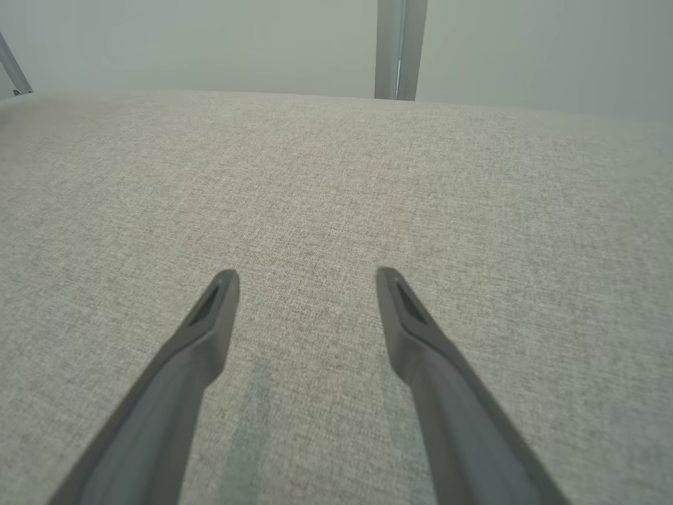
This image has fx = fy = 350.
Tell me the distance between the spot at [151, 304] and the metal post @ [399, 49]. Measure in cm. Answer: That's roughly 57.5 cm.
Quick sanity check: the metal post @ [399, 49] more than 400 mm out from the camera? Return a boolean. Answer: true
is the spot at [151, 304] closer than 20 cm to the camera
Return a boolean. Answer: true
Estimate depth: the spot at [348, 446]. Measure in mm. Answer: The depth is 112 mm.
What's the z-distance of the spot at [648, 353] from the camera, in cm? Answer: It's about 13.4 cm away.
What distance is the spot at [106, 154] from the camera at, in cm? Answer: That's 25.0 cm.
